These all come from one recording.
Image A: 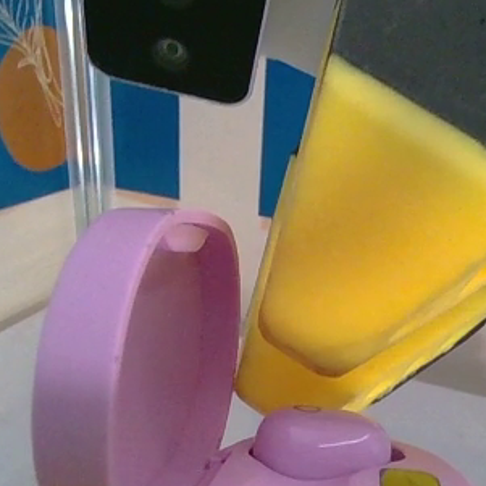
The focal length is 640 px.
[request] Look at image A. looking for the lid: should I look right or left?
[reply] left
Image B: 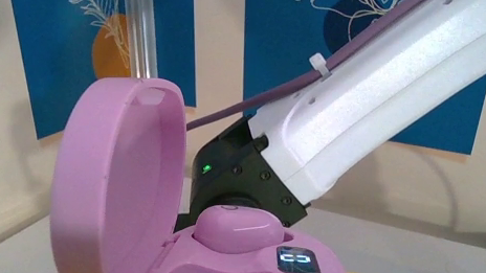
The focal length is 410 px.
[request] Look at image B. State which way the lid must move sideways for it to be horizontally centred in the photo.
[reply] right
